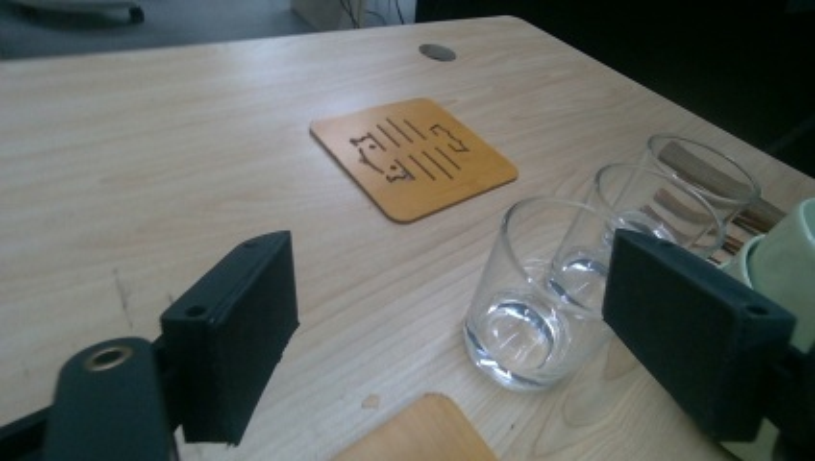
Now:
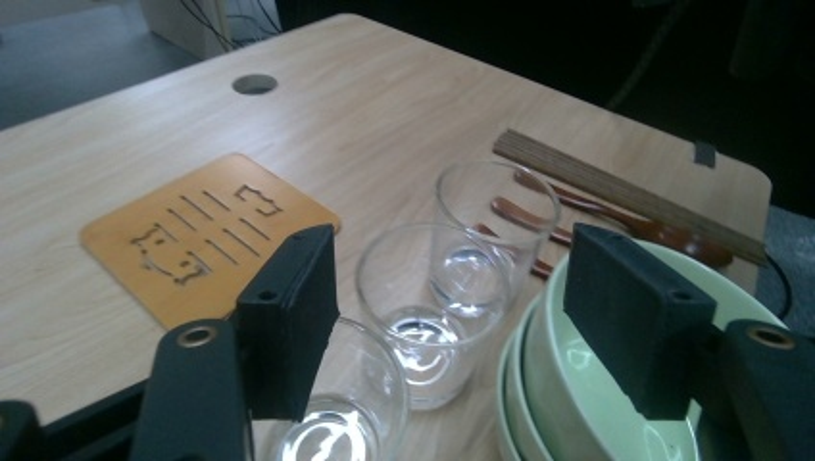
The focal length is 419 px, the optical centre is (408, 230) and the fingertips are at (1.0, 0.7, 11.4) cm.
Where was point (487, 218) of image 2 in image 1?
[652, 205]
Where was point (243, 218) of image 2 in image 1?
[437, 147]
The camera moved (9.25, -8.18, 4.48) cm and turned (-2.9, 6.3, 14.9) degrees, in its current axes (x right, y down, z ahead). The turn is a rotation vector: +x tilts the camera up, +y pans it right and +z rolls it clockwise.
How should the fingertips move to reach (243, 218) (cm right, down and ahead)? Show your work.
Match in image 1: (437, 147)
Lens distortion: small
With the camera's turn undone = (437, 147) rotated by (2.9, -6.3, -14.9) degrees = (366, 126)
Disparity in x = 366 − 243 = 123 px
Pixels from centre = 366 − 408 = -42 px
Depth = (focal length × move right − pixels from centre × move ahead) ÷ disparity = (419 × 9.25 − (-42) × 4.48) ÷ 123 = (3875.75 − (-188.16)) ÷ 123 = 4063.91 ÷ 123 = 33.0 cm
Right of the camera ≈ -13.2 cm
Down from the camera ≈ -1.0 cm
Offset = (right, down, depth) − fingertips = (-13.2, -1.0, 33.0) − (1.0, 0.7, 11.4) = (-14.2, -1.7, 21.6) cm
Between the fingers? no
